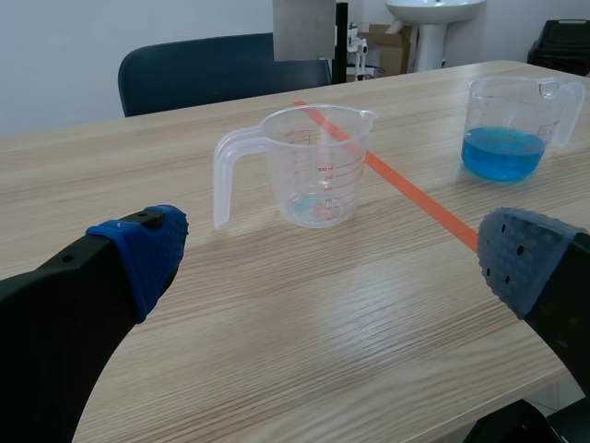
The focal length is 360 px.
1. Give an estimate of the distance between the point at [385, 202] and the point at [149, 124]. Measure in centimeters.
around 40.5 centimeters
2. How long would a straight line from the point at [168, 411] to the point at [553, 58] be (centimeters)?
around 245.3 centimeters
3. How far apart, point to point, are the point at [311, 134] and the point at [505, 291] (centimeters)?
around 24.8 centimeters
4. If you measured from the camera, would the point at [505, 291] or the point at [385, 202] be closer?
the point at [505, 291]
